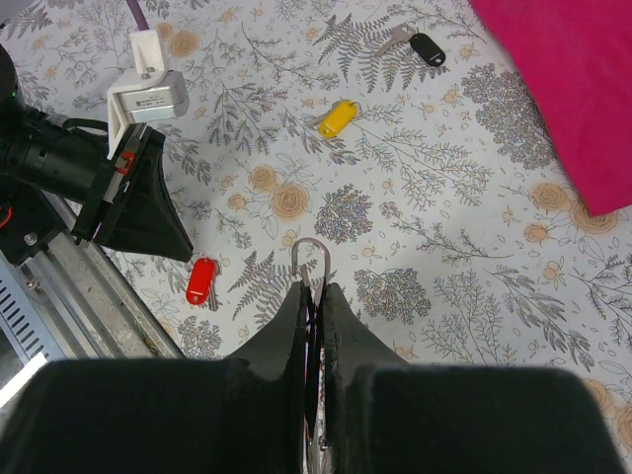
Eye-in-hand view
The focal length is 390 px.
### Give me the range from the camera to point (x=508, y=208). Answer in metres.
0.364 m

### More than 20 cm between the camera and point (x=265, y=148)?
yes

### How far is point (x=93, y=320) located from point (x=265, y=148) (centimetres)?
25.7 cm

